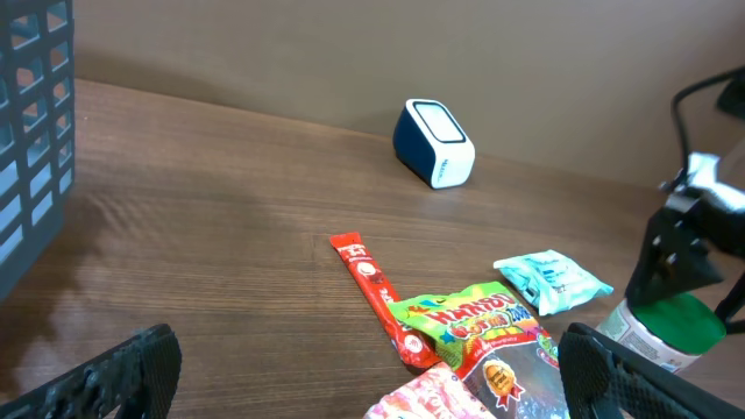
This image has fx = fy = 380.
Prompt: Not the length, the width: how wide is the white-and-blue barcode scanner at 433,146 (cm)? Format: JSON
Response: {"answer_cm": 13.7}

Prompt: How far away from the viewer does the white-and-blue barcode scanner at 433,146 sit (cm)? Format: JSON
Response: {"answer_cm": 51.9}

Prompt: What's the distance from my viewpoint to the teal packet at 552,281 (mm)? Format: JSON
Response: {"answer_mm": 395}

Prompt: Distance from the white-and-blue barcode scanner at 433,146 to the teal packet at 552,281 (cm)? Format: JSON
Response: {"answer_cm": 23.0}

